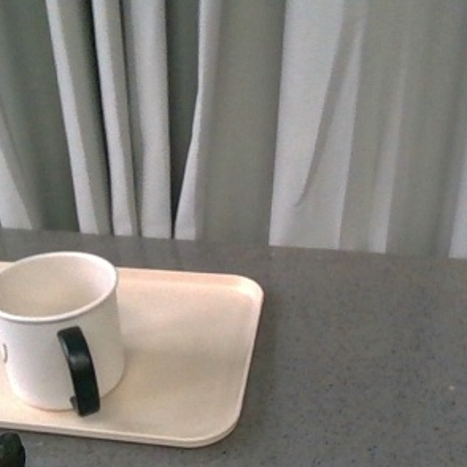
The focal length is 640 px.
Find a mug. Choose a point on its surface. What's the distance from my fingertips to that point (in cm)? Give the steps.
Where the fingertips would meet: pixel (285, 454), depth ≈ 10.0 cm
Mug: pixel (61, 348), depth ≈ 42.9 cm
Ahead = object depth - fingertip depth = 42.9 - 10.0 = 32.9 cm
Right of the fingertips ≈ -12.6 cm
Down from the fingertips ≈ 0.2 cm
Straight-line distance = sqrt(ahead^2 + right^2 + down^2) = sqrt(32.9^2 + (-12.6)^2 + 0.2^2) = 35.2 cm
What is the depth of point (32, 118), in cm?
69.5
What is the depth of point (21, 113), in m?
0.687
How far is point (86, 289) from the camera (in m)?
0.495
